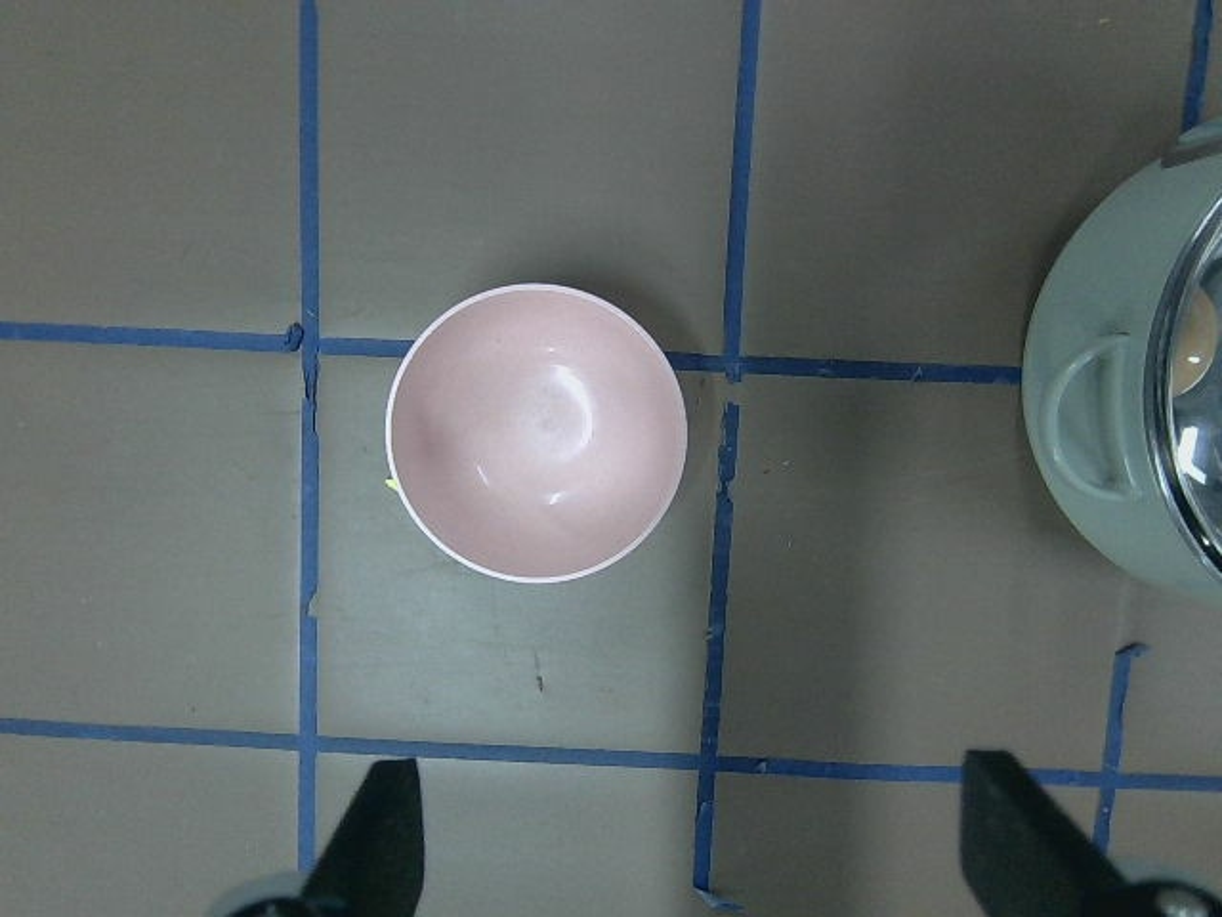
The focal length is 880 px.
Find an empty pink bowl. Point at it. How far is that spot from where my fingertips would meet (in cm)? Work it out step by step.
Where the fingertips would meet: pixel (684, 778), depth: about 16.0 cm
Empty pink bowl: pixel (539, 432), depth: about 49.9 cm
Ahead = object depth - fingertip depth = 49.9 - 16.0 = 33.9 cm
Right of the fingertips: about -5.7 cm
Down from the fingertips: about -7.2 cm
Total distance = sqrt(ahead^2 + right^2 + down^2) = sqrt(33.9^2 + (-5.7)^2 + (-7.2)^2) = 35.1 cm
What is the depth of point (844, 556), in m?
0.51
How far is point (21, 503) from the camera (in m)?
0.52
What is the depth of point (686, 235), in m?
0.49
